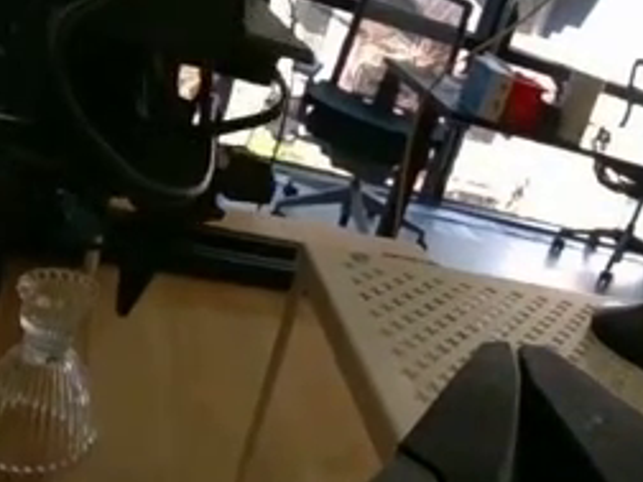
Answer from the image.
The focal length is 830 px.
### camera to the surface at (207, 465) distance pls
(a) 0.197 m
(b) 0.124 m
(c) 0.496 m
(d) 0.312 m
(c) 0.496 m

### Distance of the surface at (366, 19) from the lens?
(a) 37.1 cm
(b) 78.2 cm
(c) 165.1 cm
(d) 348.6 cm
(d) 348.6 cm

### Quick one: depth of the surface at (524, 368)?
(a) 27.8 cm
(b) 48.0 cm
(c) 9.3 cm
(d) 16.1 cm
(c) 9.3 cm

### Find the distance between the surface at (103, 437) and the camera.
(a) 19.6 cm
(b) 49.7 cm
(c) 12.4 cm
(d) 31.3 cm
(b) 49.7 cm

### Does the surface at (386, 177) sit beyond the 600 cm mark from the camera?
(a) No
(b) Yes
(a) No

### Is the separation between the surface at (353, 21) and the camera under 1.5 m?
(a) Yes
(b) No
(b) No

